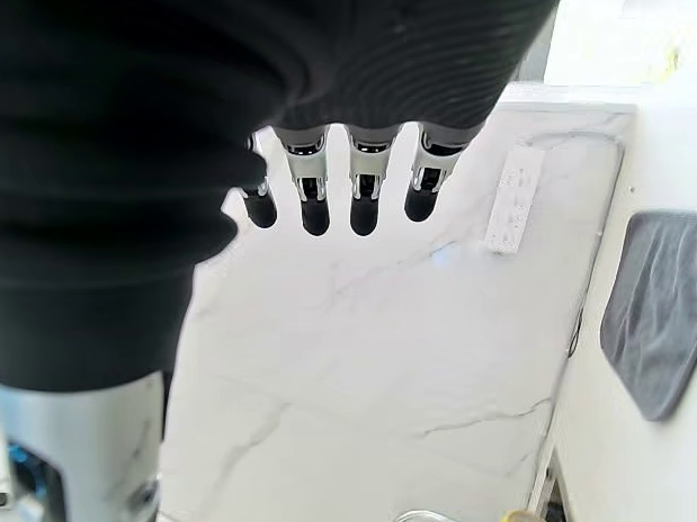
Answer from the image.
Which one is deeper in the image, the spot at pixel x=607, y=93 or the spot at pixel x=577, y=486?
Answer: The spot at pixel x=607, y=93.
Please compare the spot at pixel x=369, y=335 and the spot at pixel x=130, y=405 and say which is nearer to the camera.
Answer: The spot at pixel x=130, y=405.
Estimate the distance from the camera to the spot at pixel x=128, y=459. In centimetres, please.
Answer: 6.5 cm.
Can you tell how far the spot at pixel x=634, y=504 is from the camera in centimetres?
Answer: 37.0 cm.
how far away is the spot at pixel x=461, y=63 from the camera in this shot
In centimetres, please.
Answer: 7.7 cm.
Checking: how far is the spot at pixel x=577, y=486 from the spot at pixel x=607, y=93 in centimetres?
Answer: 71.5 cm.
